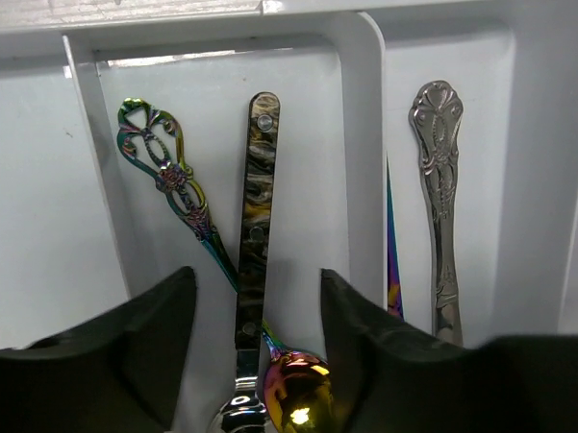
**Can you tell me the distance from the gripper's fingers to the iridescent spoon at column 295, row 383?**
~7.0 cm

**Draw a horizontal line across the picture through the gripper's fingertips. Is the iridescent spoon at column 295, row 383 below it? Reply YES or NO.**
YES

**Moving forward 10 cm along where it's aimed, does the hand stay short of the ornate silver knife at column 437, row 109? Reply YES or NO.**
NO

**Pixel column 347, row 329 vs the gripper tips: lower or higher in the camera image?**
lower

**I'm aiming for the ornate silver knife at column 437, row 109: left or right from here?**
right

